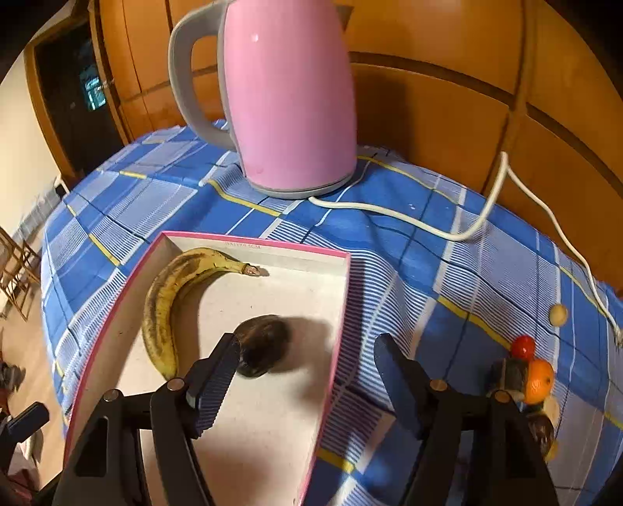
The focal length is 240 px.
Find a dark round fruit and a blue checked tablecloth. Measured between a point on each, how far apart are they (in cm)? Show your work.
Dark round fruit: at (263, 345), depth ≈ 13.9 cm
Blue checked tablecloth: at (428, 265), depth ≈ 19.5 cm
Gap across the image ≈ 14.5 cm
Depth gap = 19.5 - 13.9 = 5.6 cm
Distance = sqrt(gap across the image^2 + depth gap^2) = sqrt(14.5^2 + 5.6^2) = 15.5 cm
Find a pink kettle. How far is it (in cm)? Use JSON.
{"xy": [288, 97], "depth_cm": 17.0}
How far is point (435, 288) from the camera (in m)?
0.181
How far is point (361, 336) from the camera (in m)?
0.155
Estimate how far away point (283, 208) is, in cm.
24.8
